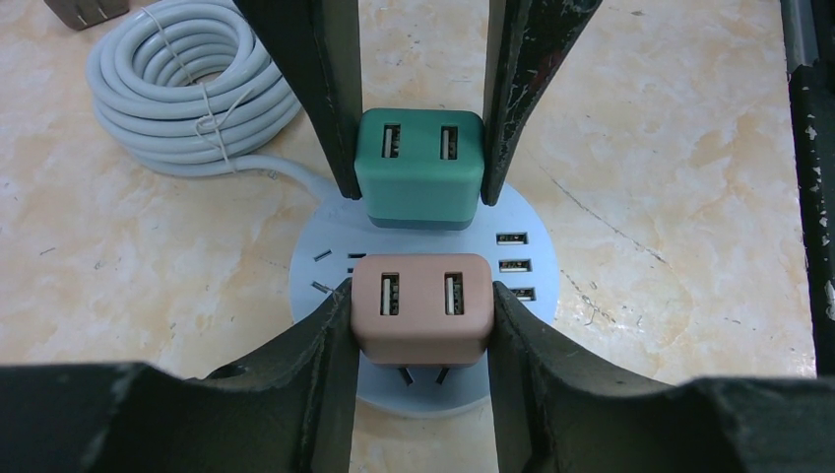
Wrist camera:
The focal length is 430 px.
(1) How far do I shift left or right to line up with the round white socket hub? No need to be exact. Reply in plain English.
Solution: Measured left/right from the fingertips, the round white socket hub sits 33 millimetres to the right.
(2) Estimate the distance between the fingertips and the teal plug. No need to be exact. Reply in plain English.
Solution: Measured from the fingertips, the teal plug is 46 millimetres away.
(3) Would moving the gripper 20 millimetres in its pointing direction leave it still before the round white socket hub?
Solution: yes
